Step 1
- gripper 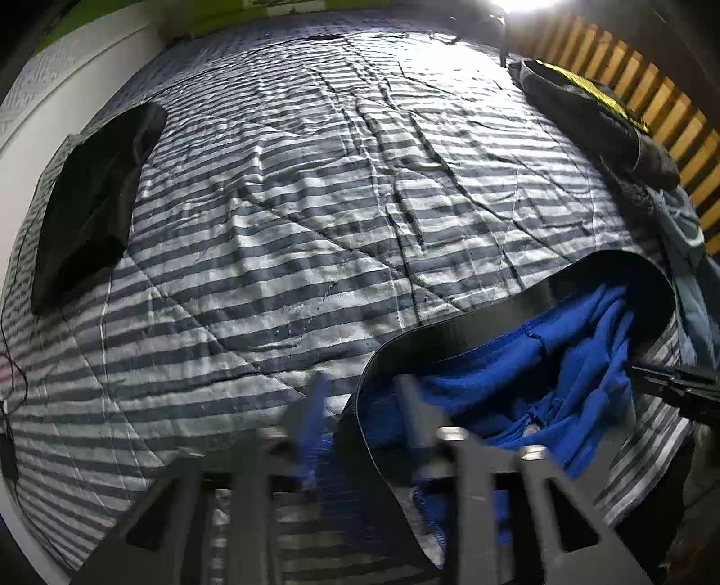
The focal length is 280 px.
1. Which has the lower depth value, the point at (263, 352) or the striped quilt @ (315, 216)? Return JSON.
{"value": "point at (263, 352)"}
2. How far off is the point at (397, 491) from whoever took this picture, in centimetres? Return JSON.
{"value_cm": 13.3}
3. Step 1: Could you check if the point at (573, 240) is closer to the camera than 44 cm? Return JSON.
{"value": true}
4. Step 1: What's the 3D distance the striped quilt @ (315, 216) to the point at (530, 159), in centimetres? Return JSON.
{"value_cm": 25.1}
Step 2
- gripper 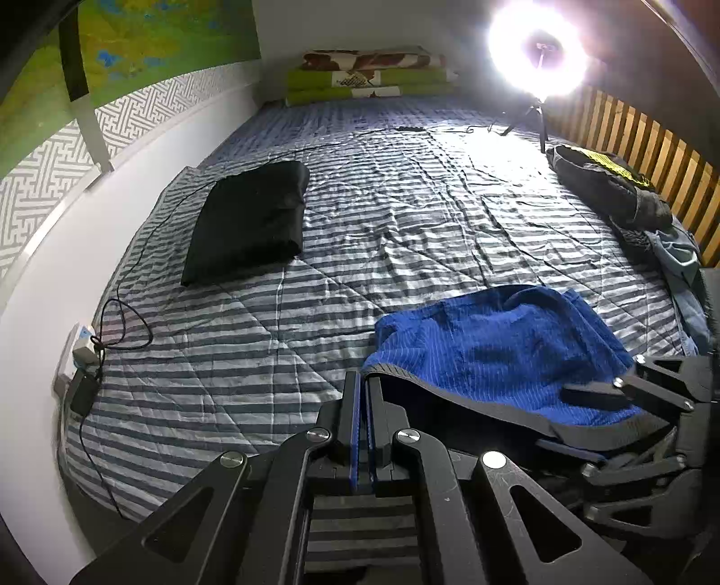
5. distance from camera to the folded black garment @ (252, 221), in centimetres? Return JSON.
{"value_cm": 38.6}
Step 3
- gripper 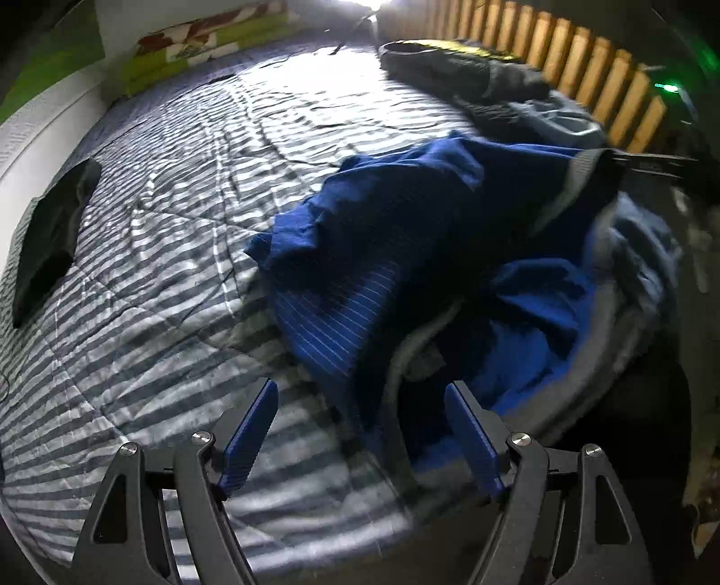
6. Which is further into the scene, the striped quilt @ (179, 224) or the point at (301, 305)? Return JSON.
{"value": "striped quilt @ (179, 224)"}
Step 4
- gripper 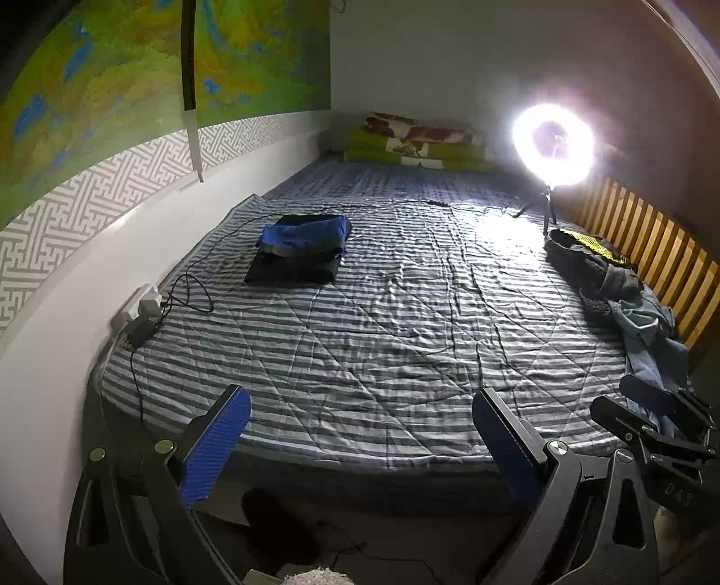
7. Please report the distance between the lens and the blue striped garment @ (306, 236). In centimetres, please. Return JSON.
{"value_cm": 61.4}
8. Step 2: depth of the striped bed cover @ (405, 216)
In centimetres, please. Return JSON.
{"value_cm": 40.7}
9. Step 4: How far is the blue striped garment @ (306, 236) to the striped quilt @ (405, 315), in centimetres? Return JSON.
{"value_cm": 29.5}
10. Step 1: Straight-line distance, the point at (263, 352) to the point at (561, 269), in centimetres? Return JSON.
{"value_cm": 24.1}
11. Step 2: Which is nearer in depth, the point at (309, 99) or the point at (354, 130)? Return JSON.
{"value": "point at (354, 130)"}
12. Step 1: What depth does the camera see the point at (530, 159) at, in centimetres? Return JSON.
{"value_cm": 24.1}
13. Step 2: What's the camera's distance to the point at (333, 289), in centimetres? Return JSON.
{"value_cm": 33.7}
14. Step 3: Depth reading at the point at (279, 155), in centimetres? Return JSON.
{"value_cm": 26.2}
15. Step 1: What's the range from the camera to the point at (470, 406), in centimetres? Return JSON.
{"value_cm": 14.0}
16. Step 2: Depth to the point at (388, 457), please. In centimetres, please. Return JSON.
{"value_cm": 7.2}
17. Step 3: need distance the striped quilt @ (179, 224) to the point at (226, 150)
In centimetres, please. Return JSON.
{"value_cm": 12.5}
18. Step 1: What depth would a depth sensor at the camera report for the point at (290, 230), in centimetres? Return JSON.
{"value_cm": 19.5}
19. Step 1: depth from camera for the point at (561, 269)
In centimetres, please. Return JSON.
{"value_cm": 19.2}
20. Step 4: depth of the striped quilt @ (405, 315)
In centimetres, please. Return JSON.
{"value_cm": 49.3}
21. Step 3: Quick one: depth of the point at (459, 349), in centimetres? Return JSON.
{"value_cm": 16.5}
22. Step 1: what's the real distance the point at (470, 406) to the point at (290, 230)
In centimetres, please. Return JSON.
{"value_cm": 16.7}
